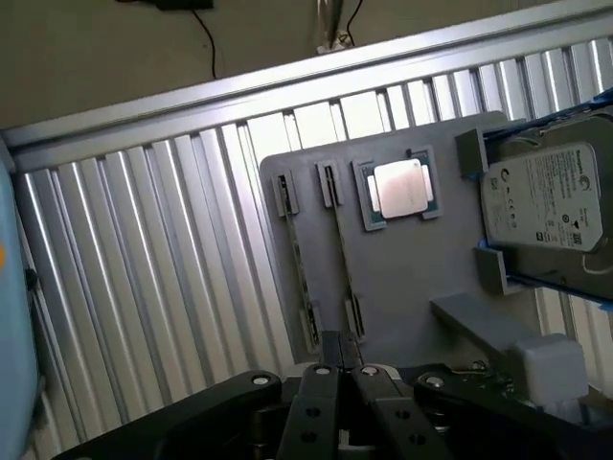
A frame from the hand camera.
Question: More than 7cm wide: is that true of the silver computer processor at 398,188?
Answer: no

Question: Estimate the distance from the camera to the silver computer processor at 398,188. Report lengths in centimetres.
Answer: 29.6cm

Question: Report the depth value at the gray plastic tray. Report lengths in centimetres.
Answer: 31.5cm

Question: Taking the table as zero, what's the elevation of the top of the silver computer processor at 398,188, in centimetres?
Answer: 2.3cm

